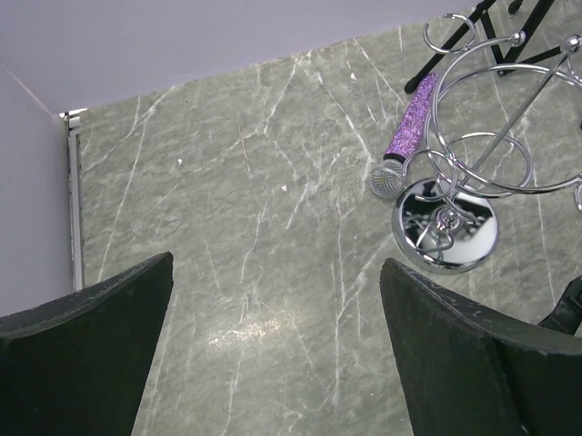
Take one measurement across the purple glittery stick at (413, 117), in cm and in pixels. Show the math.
Actual size ~ 3.4 cm
Edge pixels: (404, 113), (424, 123)
Apparent size = sqrt((424 - 404)**2 + (123 - 113)**2) = 22 px
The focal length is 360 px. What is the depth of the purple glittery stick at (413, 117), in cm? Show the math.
Distance = focal length * actual size / apparent size = 360 * 3.4 / 22 = 55.6 cm
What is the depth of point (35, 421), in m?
0.072
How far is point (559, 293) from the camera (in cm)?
47.4
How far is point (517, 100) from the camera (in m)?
0.595
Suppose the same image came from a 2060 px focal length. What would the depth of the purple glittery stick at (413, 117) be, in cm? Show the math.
Distance = focal length * actual size / apparent size = 2060 * 3.4 / 22 = 318.4 cm
